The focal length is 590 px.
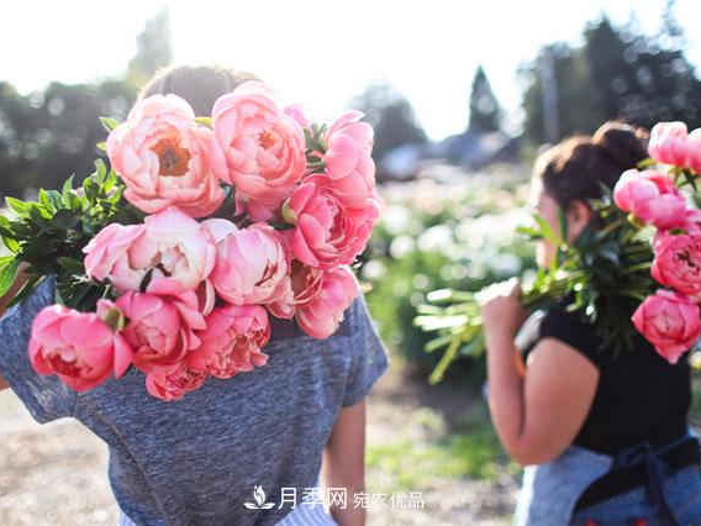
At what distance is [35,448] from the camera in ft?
10.2

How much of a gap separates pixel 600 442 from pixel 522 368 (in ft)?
1.03

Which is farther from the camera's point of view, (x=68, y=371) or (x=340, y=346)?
(x=340, y=346)

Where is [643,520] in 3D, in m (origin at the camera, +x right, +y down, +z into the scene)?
(0.78, 0.68, 1.61)

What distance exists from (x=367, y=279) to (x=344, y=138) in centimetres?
545

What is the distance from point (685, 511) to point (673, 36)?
11.4 feet

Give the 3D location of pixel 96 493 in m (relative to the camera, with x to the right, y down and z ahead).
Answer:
(-1.17, 1.06, 2.71)

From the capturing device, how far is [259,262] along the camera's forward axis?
69 centimetres

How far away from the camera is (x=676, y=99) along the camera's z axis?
3.97 m

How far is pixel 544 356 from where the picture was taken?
5.29 feet

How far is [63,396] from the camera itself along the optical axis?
101cm

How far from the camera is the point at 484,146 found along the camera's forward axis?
182 feet

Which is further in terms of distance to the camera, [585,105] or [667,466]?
[585,105]

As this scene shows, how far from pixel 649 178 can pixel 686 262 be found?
0.73 ft

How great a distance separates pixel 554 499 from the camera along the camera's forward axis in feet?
5.58

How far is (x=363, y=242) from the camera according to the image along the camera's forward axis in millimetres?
861

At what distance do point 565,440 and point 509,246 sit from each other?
155 inches

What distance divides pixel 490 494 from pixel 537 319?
208 cm

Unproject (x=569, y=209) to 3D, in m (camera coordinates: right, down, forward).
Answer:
(0.67, -0.16, 1.83)

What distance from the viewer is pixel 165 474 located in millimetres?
1065

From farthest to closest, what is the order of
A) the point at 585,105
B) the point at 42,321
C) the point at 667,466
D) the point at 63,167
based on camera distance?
the point at 585,105 → the point at 63,167 → the point at 667,466 → the point at 42,321

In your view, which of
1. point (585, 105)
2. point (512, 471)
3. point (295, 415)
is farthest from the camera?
point (585, 105)

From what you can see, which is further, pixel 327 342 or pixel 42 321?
pixel 327 342
